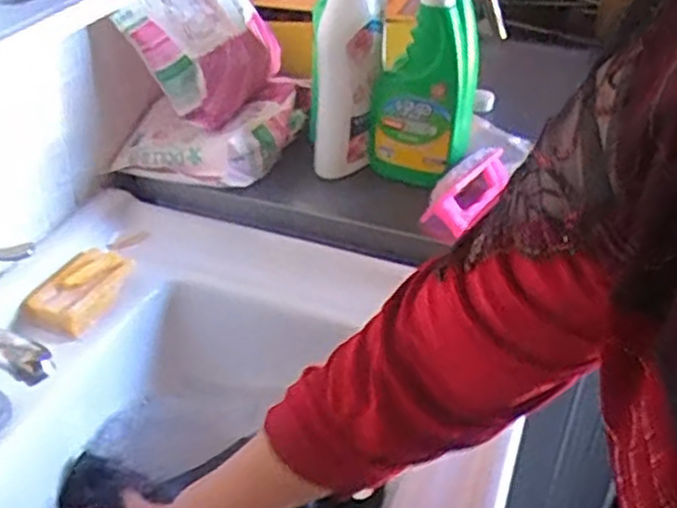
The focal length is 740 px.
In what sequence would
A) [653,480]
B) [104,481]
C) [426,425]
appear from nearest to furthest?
[653,480] → [426,425] → [104,481]

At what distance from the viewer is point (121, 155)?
2.701 feet

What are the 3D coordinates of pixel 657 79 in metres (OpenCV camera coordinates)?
(0.111, -0.061, 0.264)

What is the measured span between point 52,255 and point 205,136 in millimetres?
207

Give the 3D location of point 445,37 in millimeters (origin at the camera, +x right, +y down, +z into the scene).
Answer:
(107, -216, 741)

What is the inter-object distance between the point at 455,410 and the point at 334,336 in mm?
347

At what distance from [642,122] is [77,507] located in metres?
0.573

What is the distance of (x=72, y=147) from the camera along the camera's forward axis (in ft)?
2.493

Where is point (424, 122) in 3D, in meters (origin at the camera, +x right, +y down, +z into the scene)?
(0.091, -0.140, 0.790)

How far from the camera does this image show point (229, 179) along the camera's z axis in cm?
78.8

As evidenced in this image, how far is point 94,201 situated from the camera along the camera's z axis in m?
0.807

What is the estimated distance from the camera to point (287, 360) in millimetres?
773

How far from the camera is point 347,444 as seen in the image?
473mm

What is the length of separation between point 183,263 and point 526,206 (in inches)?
19.58

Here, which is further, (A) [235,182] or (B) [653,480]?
(A) [235,182]

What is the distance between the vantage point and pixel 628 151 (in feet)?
0.897

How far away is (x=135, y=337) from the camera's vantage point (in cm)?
73.6

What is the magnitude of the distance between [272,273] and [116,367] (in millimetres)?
183

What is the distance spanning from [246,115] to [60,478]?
424 millimetres

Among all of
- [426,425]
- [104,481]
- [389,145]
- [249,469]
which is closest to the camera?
[426,425]

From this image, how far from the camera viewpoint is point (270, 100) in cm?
87.1

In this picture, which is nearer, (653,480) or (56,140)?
(653,480)
